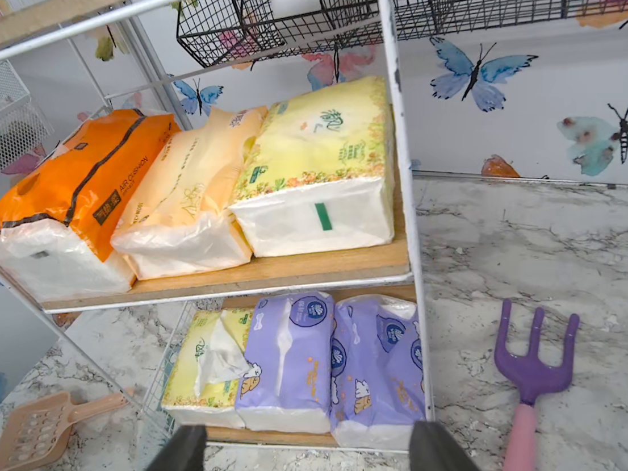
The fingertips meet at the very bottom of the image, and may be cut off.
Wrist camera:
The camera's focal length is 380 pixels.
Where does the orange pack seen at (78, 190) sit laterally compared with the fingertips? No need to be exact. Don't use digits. Fifteen centimetres left
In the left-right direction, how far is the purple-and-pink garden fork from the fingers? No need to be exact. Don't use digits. Twenty-four centimetres right
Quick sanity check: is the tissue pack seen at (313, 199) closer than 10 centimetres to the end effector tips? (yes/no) No
